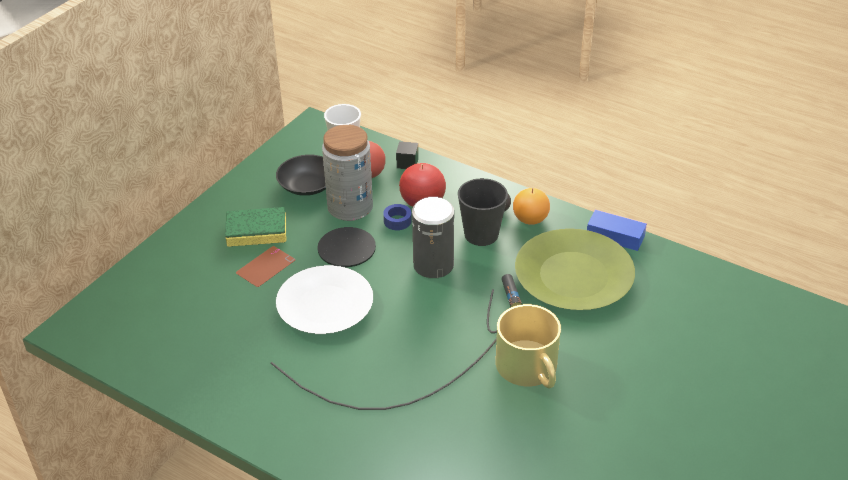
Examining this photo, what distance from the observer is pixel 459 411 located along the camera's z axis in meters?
1.571

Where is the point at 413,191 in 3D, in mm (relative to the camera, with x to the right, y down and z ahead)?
(-18, -82, 1863)

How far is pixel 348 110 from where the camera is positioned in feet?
6.568

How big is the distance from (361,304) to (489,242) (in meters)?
0.255

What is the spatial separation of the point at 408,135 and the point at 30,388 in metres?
1.544

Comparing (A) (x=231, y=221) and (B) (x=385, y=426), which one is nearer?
(B) (x=385, y=426)

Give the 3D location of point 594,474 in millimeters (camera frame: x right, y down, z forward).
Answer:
(230, 316, 1487)

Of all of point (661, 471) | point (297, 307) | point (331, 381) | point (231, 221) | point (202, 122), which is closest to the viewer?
point (661, 471)

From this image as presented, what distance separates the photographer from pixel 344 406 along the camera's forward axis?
157.9 centimetres

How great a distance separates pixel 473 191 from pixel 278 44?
6.155 ft

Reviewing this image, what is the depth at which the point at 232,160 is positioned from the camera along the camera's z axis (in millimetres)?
2131

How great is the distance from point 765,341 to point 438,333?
0.495m

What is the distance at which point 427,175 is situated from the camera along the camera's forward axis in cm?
186.5

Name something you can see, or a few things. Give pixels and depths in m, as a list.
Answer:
- block (618, 229): 1.822 m
- cup (482, 220): 1.788 m

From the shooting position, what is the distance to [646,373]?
5.319ft

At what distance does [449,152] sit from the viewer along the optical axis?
310.2cm

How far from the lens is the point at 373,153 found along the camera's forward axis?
6.350 ft

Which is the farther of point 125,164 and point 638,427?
point 125,164
